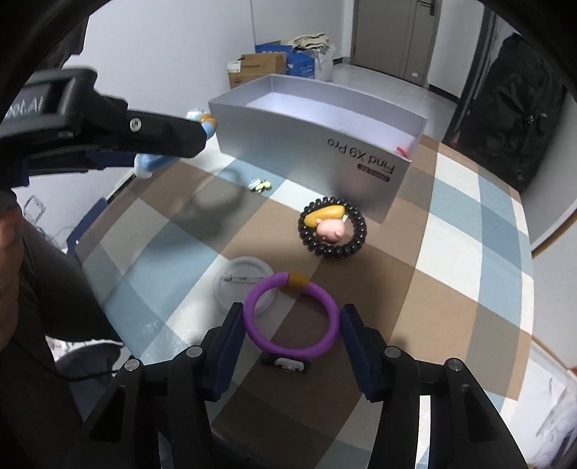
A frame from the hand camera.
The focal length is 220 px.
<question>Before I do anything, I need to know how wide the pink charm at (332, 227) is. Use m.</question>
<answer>0.019</answer>
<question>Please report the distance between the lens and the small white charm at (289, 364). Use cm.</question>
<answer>9.4</answer>
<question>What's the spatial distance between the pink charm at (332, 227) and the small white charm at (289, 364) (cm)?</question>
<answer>8.3</answer>
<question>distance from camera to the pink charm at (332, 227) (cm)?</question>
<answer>13.6</answer>
